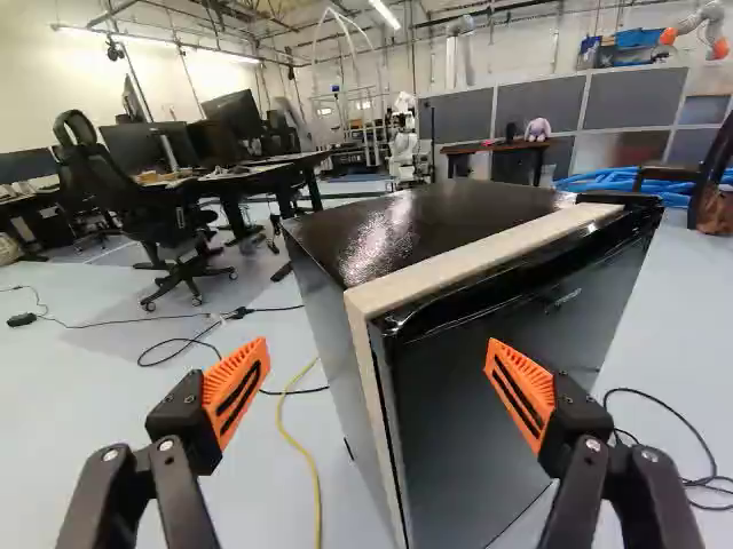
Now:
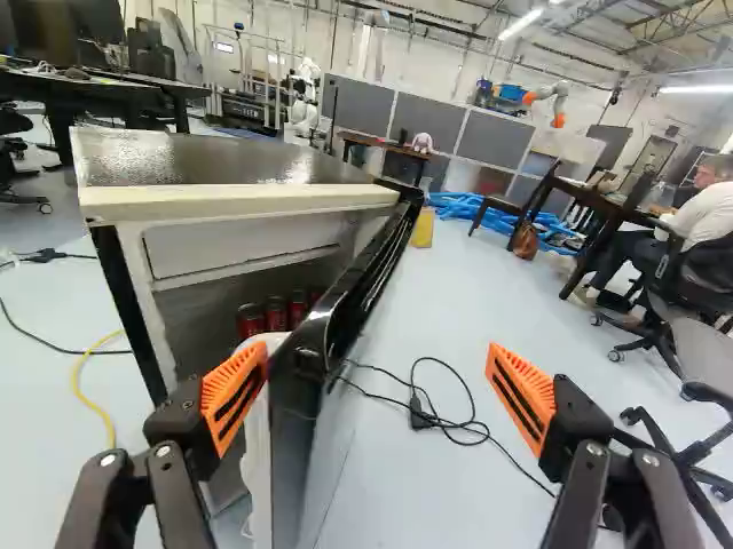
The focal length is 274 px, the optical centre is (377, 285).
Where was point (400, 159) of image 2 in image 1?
[512, 155]
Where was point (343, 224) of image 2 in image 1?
hidden
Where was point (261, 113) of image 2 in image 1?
[363, 156]
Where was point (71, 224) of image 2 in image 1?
[252, 284]
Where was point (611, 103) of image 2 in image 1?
out of view
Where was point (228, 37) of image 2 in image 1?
[328, 101]
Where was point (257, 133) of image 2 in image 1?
[362, 174]
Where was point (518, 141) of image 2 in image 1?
[667, 90]
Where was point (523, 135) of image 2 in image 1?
[674, 81]
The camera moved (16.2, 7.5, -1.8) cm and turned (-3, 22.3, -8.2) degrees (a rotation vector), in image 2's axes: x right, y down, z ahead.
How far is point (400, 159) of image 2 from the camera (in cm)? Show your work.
Match in image 1: (512, 155)
Lens distortion: small
With the camera's turn undone = (512, 155) rotated by (3, -22.3, 8.2) degrees = (414, 165)
Disparity in x = 414 - 400 = 14 px
Pixels from centre = 414 - 377 = 37 px
Depth = (focal length × move right - pixels from centre × move ahead) / disparity = (274 × 16.2 - 37 × (-1.8)) / 14 = (4438.8 - (-66.6)) / 14 = 4505.4 / 14 = 321.8 cm
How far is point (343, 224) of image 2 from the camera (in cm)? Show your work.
Match in image 1: hidden, so can't triangulate
Depth ≈ 58.0 cm
